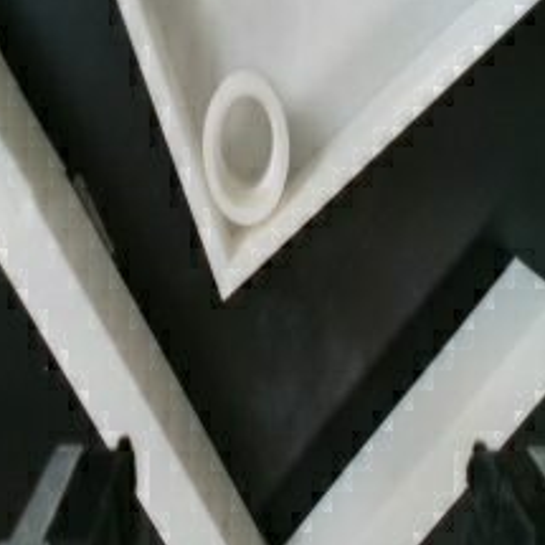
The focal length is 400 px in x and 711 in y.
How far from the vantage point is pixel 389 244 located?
18.9cm

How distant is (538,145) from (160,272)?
0.585ft

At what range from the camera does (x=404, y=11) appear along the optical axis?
0.170 m

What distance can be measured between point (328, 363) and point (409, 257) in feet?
0.159

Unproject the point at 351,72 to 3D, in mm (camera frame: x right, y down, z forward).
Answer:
(34, -49, 174)

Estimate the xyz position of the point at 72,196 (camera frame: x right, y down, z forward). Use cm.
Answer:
(-8.5, -1.8, 17.1)

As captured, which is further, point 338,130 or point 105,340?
point 338,130

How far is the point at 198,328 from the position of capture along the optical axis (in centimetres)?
19.0

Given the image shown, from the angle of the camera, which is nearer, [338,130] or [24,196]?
[24,196]

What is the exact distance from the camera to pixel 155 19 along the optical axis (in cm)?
15.9

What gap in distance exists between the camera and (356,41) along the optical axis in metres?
0.171

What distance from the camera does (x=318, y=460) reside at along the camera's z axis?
0.673 ft

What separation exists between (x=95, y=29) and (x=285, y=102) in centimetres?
8.0

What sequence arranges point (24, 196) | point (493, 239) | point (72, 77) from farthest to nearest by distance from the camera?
point (493, 239), point (72, 77), point (24, 196)

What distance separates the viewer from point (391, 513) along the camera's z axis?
0.606 feet

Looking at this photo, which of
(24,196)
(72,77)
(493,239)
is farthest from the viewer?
(493,239)

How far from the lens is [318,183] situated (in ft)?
0.505

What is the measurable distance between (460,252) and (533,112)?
0.048 metres

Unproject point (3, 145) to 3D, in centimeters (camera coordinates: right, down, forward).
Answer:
(-9.6, -2.5, 14.4)

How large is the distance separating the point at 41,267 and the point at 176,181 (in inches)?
2.18

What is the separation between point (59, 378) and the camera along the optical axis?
0.190m

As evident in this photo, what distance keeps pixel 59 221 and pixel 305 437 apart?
0.124 m

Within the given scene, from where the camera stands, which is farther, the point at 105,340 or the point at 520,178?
the point at 520,178
